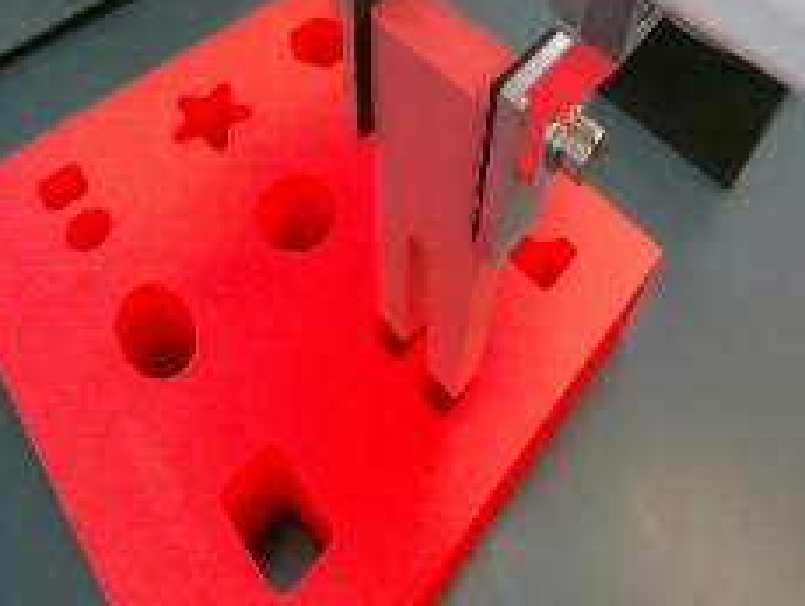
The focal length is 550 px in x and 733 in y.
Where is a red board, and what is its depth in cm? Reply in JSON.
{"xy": [173, 288], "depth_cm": 21.8}
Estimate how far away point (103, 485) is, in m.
0.18
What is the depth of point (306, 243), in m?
0.28
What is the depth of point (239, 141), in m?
0.26
